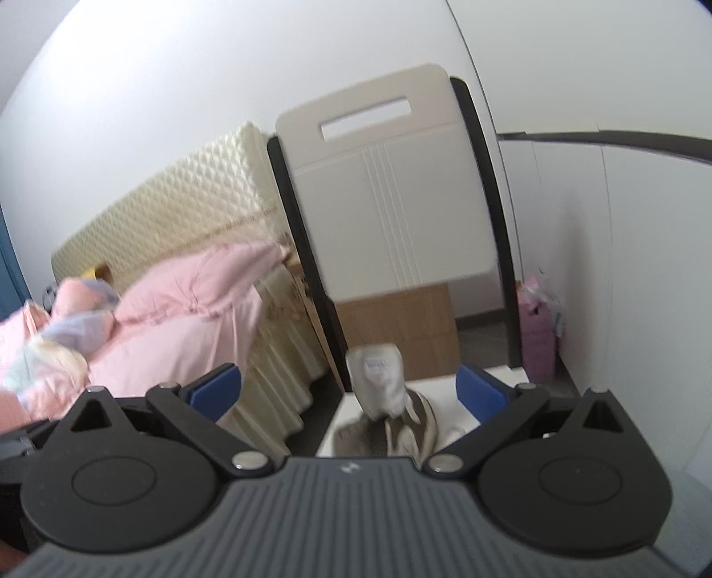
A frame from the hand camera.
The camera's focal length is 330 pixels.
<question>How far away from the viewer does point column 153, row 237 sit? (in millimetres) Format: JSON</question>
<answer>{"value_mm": 1300}</answer>
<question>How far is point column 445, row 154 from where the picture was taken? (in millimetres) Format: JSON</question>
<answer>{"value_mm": 458}</answer>
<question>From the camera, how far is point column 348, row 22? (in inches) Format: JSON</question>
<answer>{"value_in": 37.4}</answer>
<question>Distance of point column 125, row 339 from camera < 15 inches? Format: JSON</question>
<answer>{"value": false}</answer>
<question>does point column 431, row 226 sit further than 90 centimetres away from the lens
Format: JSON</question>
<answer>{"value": false}</answer>
